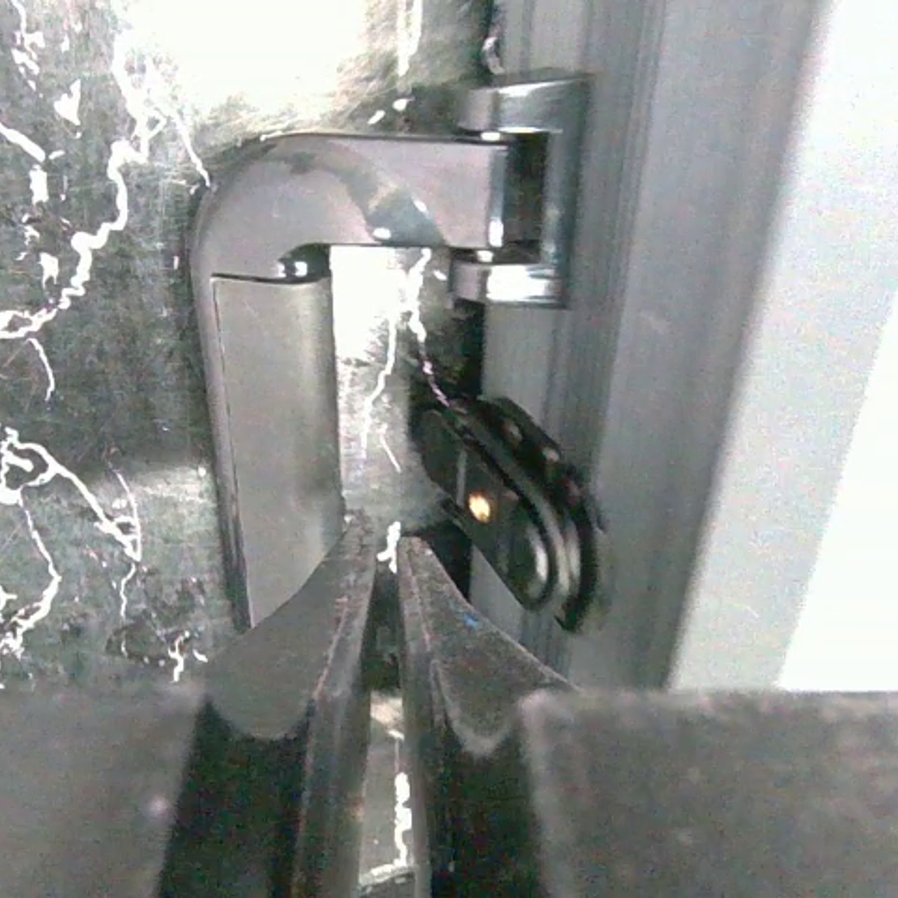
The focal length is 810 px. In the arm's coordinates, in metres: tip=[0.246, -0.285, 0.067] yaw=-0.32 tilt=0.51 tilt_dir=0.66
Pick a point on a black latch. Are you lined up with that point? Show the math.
Black latch: pixel (521, 511)
Spot straight below the gripper: (349, 489)
Error right in the picture: about 0.025 m
Error up in the picture: about 0.008 m (measured parallel to the ground, though from here the point appears below the landing spot)
Picture right, in the arm's axes = (cos(yaw), sin(yaw)) = (cos(-0.32), sin(-0.32)) = (0.949, -0.315)
Picture up, in the arm's axes = (-sin(yaw), cos(yaw)) = (0.315, 0.949)
Move = error right * picture right + error up * picture up = 0.025 * (0.949, -0.315) + 0.008 * (0.315, 0.949) = (0.026, 0.000) m
Target = tip + move = (0.246, -0.285) + (0.026, 0.000) = (0.272, -0.285) m
Distance to move = sqrt(0.026^2 + 0.000^2) = 0.026 m
Lined up (within 0.02 m)? 0.026 >= 0.02, so no
